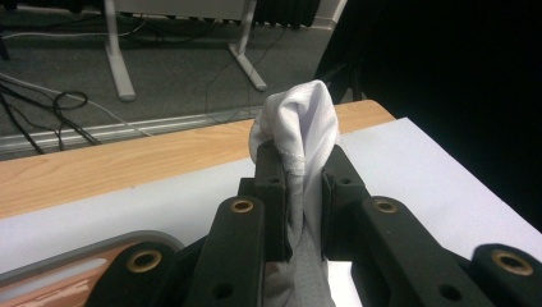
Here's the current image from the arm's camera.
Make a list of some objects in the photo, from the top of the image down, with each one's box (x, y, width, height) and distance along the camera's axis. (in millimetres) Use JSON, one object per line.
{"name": "white metal table leg", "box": [105, 0, 31, 101], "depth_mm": 1291}
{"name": "white metal table leg", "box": [229, 0, 38, 91], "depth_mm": 1814}
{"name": "black cable", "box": [4, 14, 98, 17], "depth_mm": 1424}
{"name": "black cable", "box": [147, 19, 69, 26], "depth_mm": 2025}

